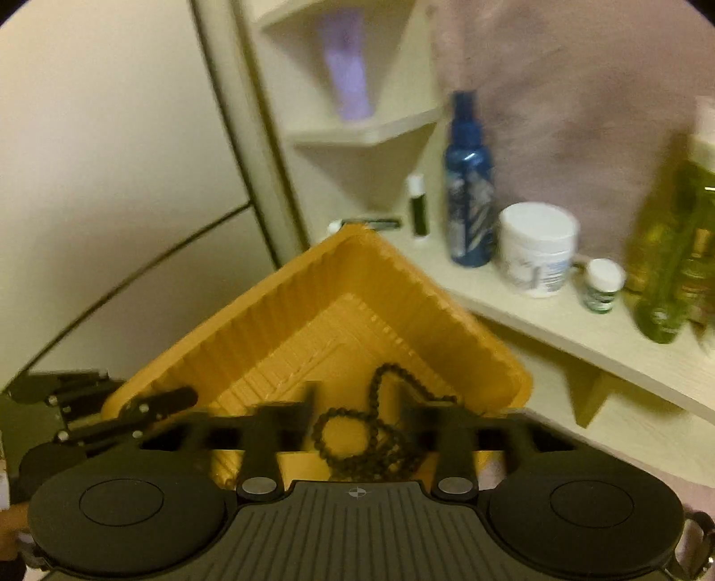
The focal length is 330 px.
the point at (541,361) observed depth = 0.312 meters
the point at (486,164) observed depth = 0.229 meters
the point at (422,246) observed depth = 0.331 meters
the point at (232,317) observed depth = 0.231 meters
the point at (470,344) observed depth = 0.267 meters
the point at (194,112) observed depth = 0.401 meters
